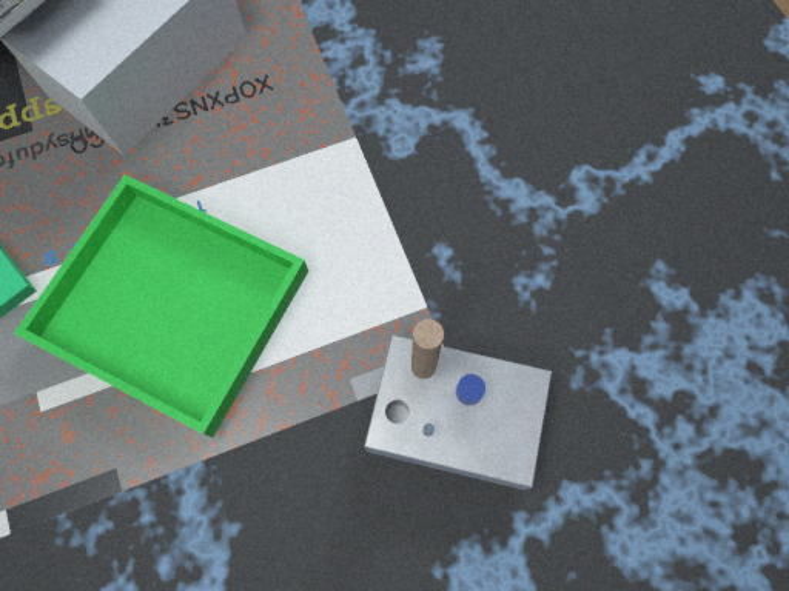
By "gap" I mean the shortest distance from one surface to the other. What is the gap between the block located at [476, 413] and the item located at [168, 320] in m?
0.058 m
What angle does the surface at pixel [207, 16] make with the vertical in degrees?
0°
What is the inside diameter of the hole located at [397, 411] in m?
0.011 m
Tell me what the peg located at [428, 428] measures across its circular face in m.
0.005 m
